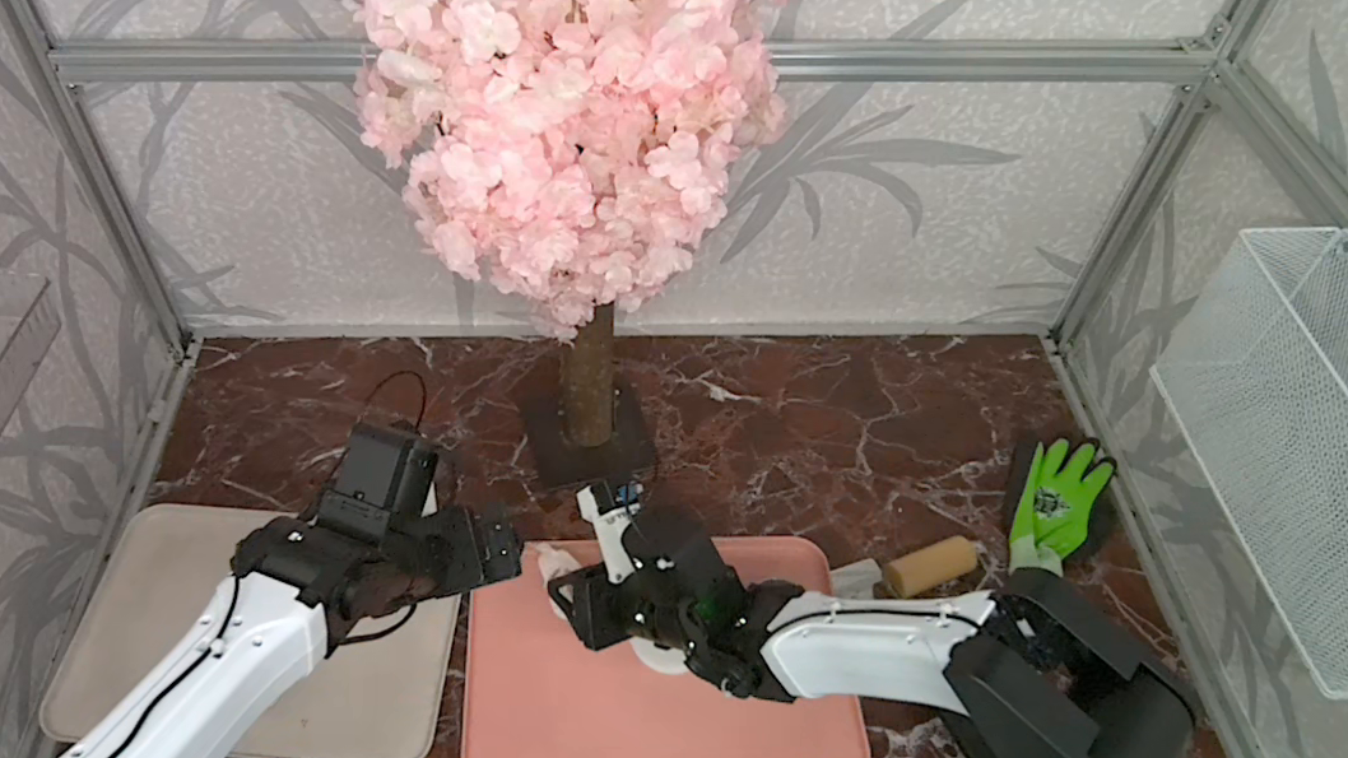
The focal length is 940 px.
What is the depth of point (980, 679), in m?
0.494
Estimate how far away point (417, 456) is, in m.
0.650
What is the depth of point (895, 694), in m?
0.594
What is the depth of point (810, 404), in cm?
116.0
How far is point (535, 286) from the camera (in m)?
0.777
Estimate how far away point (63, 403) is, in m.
1.033
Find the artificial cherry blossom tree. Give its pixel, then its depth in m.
(573, 170), 0.679 m
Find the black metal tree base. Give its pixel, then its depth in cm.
(626, 451), 111.0 cm
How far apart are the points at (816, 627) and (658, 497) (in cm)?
44.1
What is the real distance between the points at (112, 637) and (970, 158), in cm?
107.1
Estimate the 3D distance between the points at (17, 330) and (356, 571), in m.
0.378
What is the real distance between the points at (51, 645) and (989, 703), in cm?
93.4
